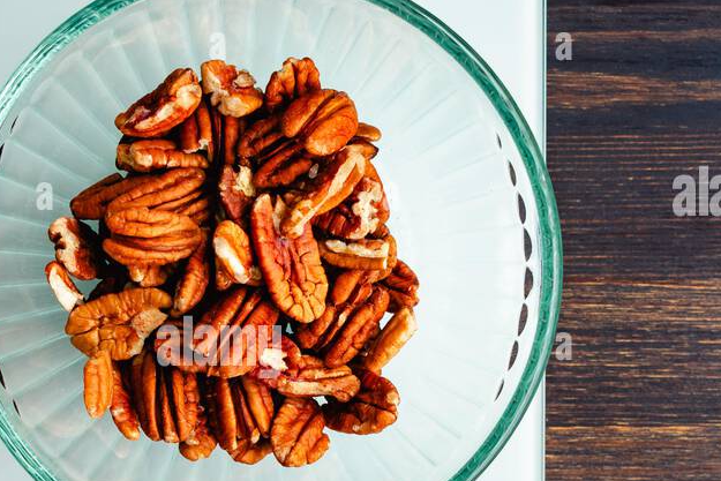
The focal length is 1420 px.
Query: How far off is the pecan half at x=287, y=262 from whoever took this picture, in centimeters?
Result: Looks like 31.0 centimeters.
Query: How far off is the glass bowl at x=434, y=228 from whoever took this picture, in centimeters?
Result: Looks like 34.0 centimeters.
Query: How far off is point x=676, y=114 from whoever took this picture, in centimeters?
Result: Looks like 37.5 centimeters.
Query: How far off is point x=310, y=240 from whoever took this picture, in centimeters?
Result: Looks like 31.2 centimeters.
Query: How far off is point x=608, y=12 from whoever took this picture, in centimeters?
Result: Looks like 37.4 centimeters.
